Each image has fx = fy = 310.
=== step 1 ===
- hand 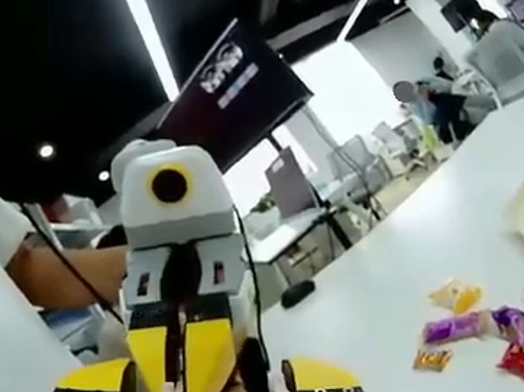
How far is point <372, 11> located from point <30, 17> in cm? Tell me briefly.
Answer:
Just about 567 cm.
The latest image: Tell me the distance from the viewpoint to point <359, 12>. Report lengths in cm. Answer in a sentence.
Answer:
I'd say 444 cm.
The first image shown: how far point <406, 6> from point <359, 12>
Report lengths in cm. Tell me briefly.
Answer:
Looks like 152 cm.
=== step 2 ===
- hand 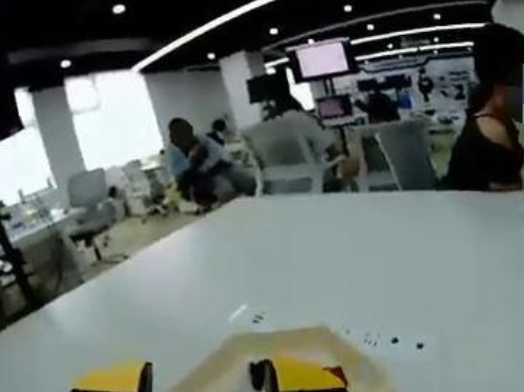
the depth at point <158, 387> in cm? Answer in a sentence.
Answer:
Its depth is about 30 cm.
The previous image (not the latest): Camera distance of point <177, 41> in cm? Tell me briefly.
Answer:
About 301 cm from the camera.
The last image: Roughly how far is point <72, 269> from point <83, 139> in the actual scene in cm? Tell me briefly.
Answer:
roughly 293 cm
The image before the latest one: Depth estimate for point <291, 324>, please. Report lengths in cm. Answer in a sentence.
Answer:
It's about 61 cm away.
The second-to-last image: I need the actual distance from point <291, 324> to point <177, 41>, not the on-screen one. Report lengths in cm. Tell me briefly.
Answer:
~328 cm
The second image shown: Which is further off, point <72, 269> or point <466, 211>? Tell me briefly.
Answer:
Probably point <72, 269>.
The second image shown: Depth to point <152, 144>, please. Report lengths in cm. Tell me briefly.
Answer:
Roughly 541 cm from the viewpoint.
